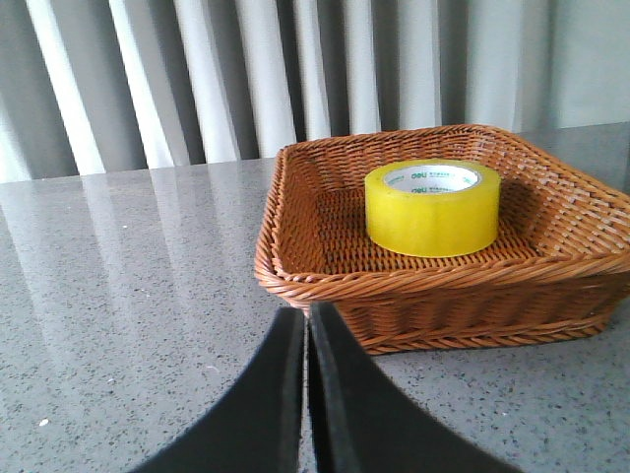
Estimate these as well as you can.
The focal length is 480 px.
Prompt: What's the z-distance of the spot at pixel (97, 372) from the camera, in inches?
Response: 12.3 in

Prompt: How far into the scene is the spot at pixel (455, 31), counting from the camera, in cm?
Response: 74.9 cm

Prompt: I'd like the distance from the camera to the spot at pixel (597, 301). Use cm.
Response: 27.1 cm

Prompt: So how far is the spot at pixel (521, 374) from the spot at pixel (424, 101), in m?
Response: 0.553 m

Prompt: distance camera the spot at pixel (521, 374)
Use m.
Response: 0.270 m

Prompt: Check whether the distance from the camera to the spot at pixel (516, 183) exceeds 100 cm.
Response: No

